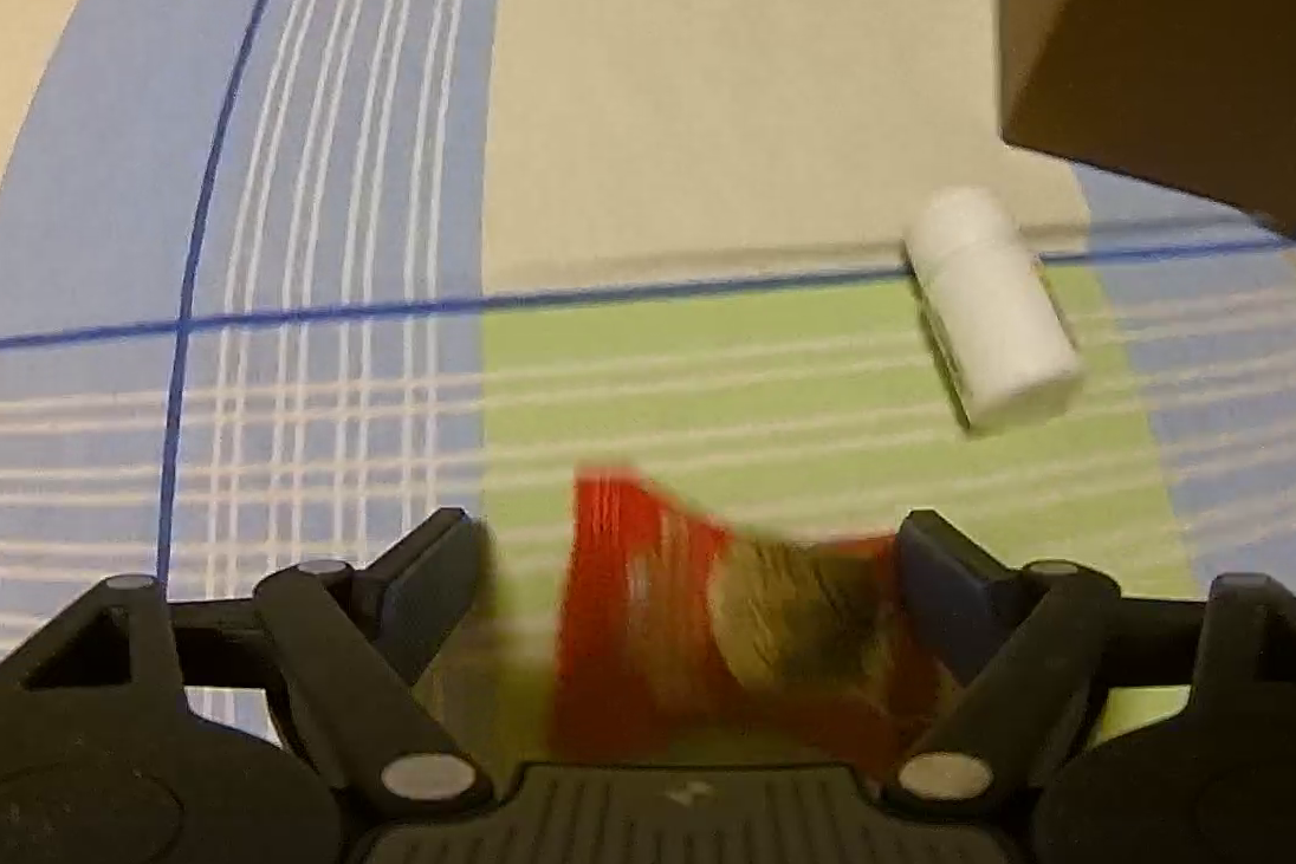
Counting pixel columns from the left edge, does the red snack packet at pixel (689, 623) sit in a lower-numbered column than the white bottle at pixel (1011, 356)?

Yes

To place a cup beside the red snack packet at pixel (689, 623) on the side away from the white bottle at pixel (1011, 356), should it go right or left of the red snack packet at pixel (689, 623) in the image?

Left

